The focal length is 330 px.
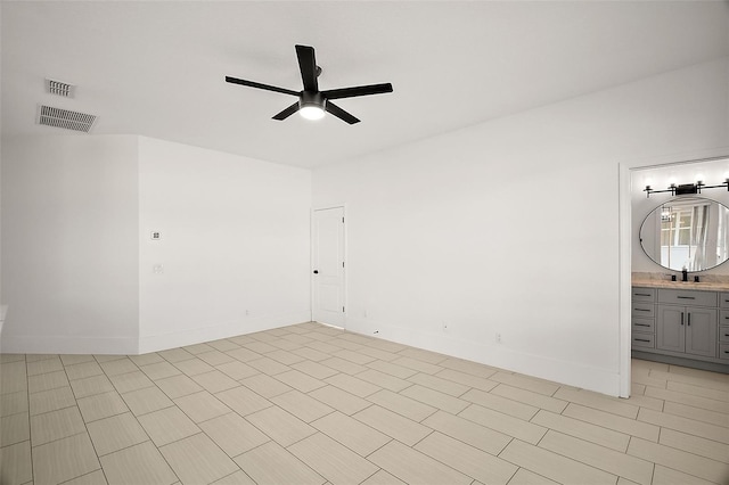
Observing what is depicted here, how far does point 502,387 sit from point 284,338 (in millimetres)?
3260

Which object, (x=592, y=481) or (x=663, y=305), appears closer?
(x=592, y=481)

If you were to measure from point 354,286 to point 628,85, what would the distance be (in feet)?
14.2

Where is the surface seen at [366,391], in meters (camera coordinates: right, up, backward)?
(0.02, -1.51, -3.33)

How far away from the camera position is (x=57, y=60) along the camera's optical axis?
2.69m

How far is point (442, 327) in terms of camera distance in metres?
4.45

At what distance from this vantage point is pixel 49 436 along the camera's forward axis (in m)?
2.53

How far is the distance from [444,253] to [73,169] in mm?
5176

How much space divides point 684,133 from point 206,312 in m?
6.04

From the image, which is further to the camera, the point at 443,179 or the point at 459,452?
the point at 443,179

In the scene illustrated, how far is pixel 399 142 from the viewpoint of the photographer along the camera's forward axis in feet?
15.9

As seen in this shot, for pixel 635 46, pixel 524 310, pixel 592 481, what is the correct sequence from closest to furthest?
pixel 592 481 → pixel 635 46 → pixel 524 310

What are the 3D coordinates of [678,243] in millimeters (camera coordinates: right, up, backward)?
(4373, -8, -4559)

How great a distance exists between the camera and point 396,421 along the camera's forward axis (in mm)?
2744

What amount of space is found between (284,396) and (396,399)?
3.60ft

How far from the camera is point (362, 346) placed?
4809 mm

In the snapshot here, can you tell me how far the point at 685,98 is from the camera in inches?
113

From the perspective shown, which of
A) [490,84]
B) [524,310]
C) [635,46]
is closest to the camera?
[635,46]

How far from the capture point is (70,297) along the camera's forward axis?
4398 mm

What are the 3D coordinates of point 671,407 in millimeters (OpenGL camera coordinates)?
(2760, -1480, -2941)

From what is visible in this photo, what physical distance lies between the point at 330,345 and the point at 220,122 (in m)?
3.36

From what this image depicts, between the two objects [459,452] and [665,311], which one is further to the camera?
[665,311]

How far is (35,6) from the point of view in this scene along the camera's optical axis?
2.09 meters
